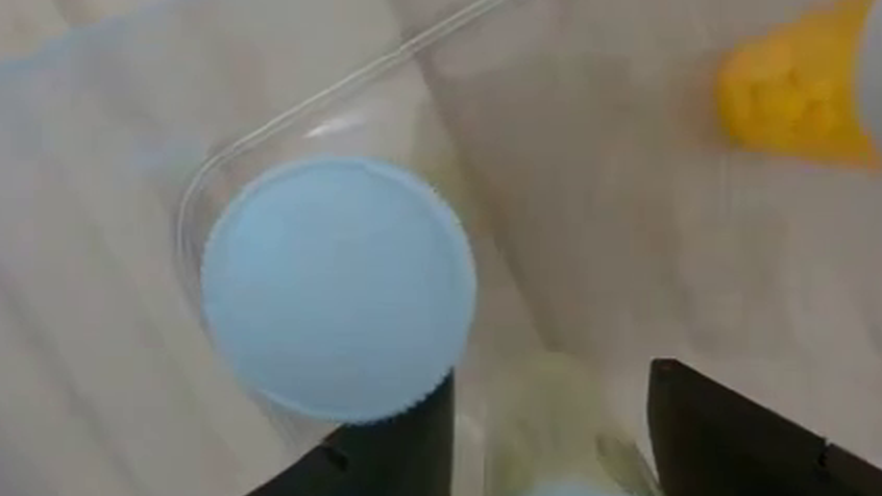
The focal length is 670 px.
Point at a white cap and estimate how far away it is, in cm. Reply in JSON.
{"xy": [336, 271], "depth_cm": 5.6}
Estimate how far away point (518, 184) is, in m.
0.120
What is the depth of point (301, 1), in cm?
11.6
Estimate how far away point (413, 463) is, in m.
0.075
